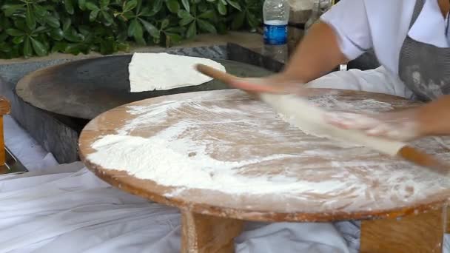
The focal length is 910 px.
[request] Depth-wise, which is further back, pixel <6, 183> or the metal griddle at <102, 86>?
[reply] the metal griddle at <102, 86>
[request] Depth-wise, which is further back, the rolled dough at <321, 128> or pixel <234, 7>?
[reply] pixel <234, 7>
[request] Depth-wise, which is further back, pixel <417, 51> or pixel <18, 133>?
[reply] pixel <18, 133>
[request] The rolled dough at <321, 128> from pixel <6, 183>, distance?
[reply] approx. 2.3 feet
